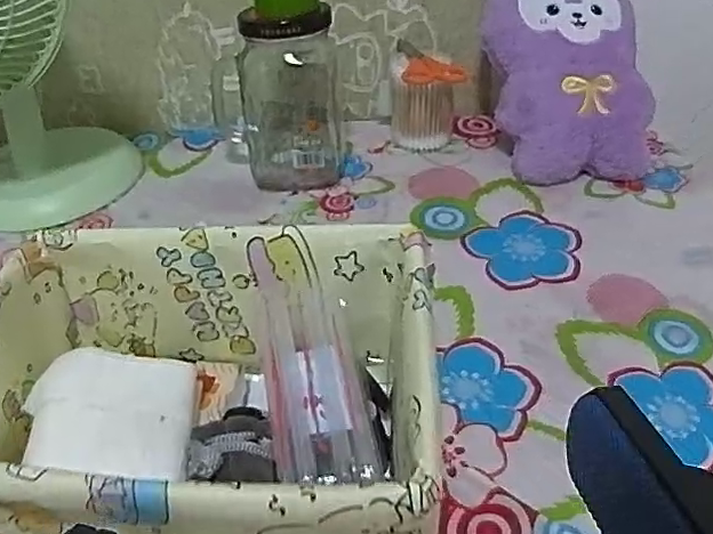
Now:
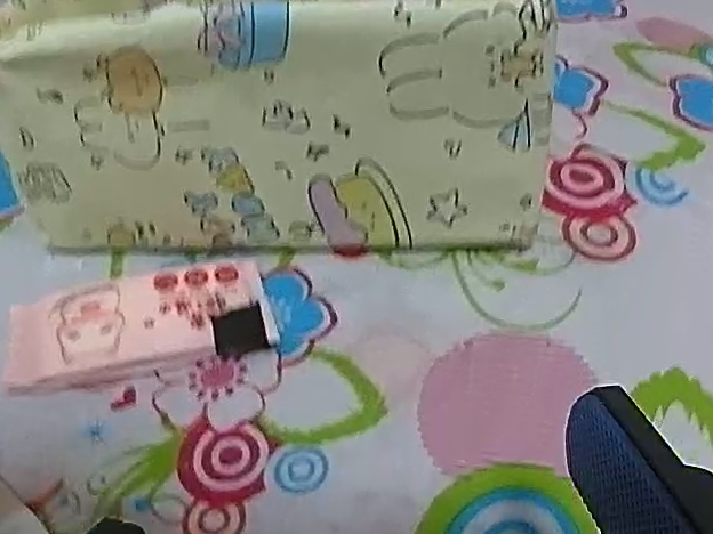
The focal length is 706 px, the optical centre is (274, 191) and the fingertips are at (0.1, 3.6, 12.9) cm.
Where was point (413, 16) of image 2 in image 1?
[287, 508]
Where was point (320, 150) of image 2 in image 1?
out of view
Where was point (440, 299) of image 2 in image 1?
out of view
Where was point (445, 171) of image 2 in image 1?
out of view
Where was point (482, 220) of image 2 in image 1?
out of view
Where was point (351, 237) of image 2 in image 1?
out of view
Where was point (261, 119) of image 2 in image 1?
out of view
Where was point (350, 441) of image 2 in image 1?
out of view
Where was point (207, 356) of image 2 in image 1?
out of view
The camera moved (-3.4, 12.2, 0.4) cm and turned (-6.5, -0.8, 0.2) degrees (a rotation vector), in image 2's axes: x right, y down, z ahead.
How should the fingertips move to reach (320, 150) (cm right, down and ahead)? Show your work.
Match in image 1: out of view, so can't triangulate
Estimated depth ≈ 22.9 cm
Right of the camera = (x - centre x) × depth / focal length = (320 - 274) × 22.9 / 706 = 1.5 cm
Down from the camera = (y - centre y) × depth / focal length = (150 - 191) × 22.9 / 706 = -1.3 cm
From the fingertips = (right, down, depth) - fingertips = (1.5, -1.3, 22.9) - (0.1, 3.6, 12.9) = (1.4, -4.9, 10.0) cm
Between the fingers? no
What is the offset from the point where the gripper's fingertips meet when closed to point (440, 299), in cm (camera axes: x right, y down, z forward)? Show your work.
Match in image 1: out of view, so can't triangulate
Estimated depth ≈ 23.3 cm
Right of the camera ≈ 5.6 cm
Down from the camera ≈ 3.7 cm
From the fingertips = (right, down, depth) - fingertips = (5.6, 3.7, 23.3) - (0.1, 3.6, 12.9) = (5.5, 0.1, 10.4) cm
Between the fingers? no
